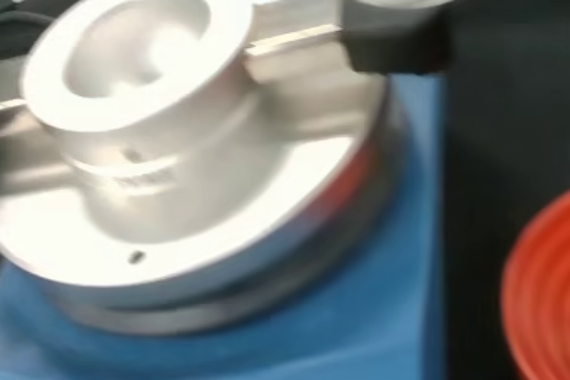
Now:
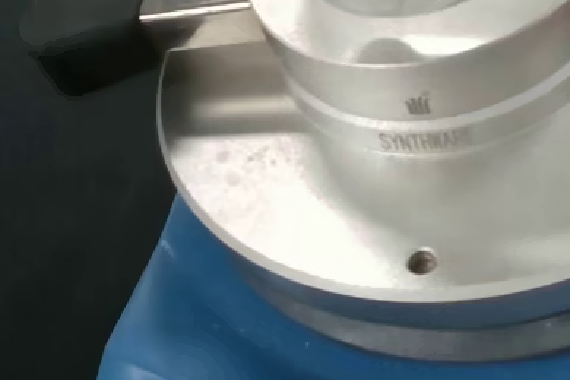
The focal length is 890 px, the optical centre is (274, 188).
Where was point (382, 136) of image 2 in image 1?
[116, 179]
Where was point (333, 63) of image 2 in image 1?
[76, 131]
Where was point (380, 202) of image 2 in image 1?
[119, 224]
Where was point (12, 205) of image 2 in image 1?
out of view
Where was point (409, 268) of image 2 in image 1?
[129, 262]
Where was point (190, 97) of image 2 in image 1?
[1, 170]
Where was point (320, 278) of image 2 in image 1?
[75, 277]
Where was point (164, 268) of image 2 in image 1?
out of view
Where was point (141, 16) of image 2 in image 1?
out of view
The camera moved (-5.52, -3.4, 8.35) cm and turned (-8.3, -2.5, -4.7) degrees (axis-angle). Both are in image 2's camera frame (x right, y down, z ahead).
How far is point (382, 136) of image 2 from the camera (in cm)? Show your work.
Match in image 1: (116, 179)
Lens distortion: small
Corrected for the turn = (116, 179) rotated by (8.3, 2.5, 4.7) degrees = (161, 38)
Disparity in x = 161 - 382 = -221 px
Pixels from centre = 161 - 274 = -113 px
Depth = (focal length × move right - pixels from centre × move ahead) / disparity = (890 × (-5.52) - (-113) × 8.35) / (-221) = (-4912.8 - (-943.55)) / (-221) = -3969.25 / (-221) = 18.0 cm
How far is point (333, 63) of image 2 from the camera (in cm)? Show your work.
Match in image 1: (76, 131)
Lens distortion: small
Corrected for the turn = (76, 131) rotated by (8.3, 2.5, 4.7) degrees = (123, -14)
Disparity in x = 123 - 333 = -210 px
Pixels from centre = 123 - 274 = -151 px
Depth = (focal length × move right - pixels from centre × move ahead) / disparity = (890 × (-5.52) - (-151) × 8.35) / (-210) = (-4912.8 - (-1260.85)) / (-210) = -3651.95 / (-210) = 17.4 cm
